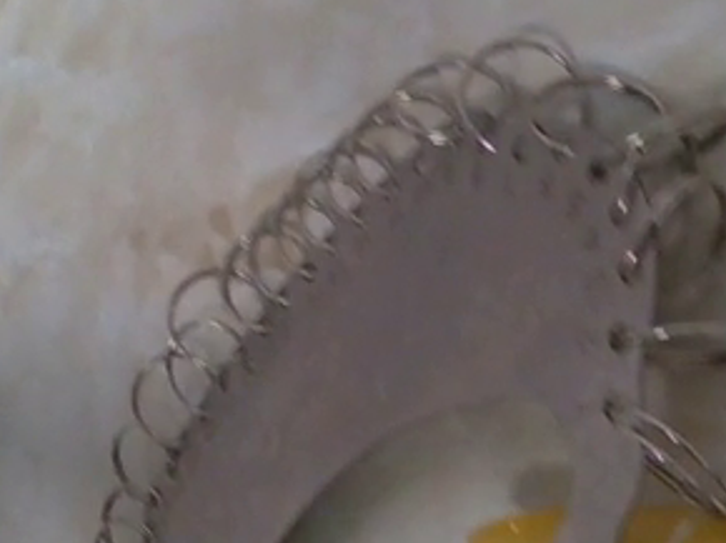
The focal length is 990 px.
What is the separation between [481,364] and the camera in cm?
16.9

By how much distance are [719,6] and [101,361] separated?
0.623ft

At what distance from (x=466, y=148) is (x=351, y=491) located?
73mm

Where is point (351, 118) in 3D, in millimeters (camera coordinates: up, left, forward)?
(33, 2, 219)

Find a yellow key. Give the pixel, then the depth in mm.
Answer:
[689, 536], 134 mm

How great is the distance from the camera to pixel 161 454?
251mm

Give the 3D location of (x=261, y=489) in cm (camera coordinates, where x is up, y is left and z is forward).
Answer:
(-4.7, 2.2, 21.4)

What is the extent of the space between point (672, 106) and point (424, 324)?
5.9cm

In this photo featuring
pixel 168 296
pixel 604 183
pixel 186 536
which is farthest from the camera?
pixel 168 296

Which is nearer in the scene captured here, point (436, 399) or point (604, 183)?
point (604, 183)

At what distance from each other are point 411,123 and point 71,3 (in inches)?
6.60

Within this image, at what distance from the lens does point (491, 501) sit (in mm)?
174

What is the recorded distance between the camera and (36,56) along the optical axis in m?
0.336

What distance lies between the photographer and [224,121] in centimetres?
25.3

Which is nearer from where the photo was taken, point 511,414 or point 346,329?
point 511,414

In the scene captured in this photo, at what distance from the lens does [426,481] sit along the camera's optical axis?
0.612ft

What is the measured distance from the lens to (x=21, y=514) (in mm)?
299

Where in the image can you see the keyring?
[384, 361]

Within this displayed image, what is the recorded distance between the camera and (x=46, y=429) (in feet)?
0.968
